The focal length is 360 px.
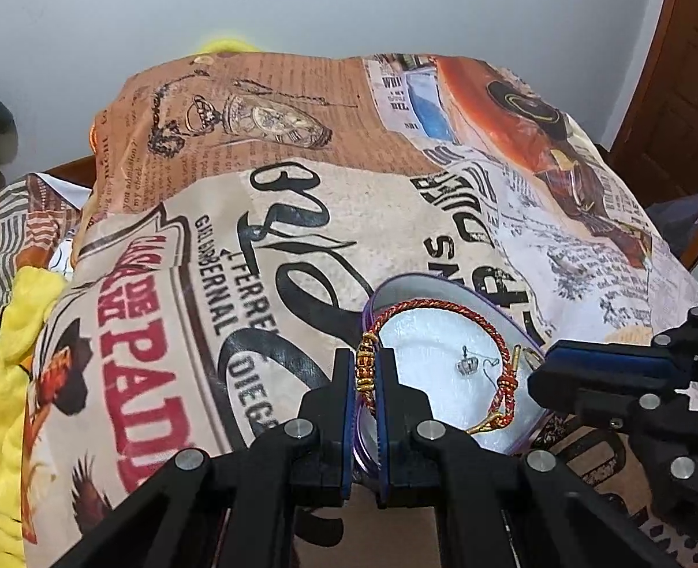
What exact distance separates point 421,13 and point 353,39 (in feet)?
0.902

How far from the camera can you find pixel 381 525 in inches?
4.92

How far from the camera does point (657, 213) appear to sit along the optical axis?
117.5 centimetres

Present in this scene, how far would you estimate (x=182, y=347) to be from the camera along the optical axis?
161mm

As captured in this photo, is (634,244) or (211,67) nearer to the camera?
(634,244)

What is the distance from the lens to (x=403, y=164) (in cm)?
34.4

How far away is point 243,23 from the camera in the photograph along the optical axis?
890 mm

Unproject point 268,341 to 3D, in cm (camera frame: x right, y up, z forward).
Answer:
(-3.9, -2.8, 16.9)

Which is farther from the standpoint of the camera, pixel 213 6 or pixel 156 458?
pixel 213 6

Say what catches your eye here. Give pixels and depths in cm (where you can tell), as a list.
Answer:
- bedspread (308, 175): 26.8 cm
- yellow cloth (14, 337)
- small silver earring (467, 365): 15.5 cm

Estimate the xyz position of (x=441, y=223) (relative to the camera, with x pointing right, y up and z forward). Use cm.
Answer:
(6.2, 4.1, 23.0)

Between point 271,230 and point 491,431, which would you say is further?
point 271,230

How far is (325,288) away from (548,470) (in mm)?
148

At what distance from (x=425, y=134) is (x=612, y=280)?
0.351m

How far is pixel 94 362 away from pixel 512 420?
0.665ft

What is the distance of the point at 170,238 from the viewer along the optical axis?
0.255 metres

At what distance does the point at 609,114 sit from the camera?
1514mm

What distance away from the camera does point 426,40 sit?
1.081 meters
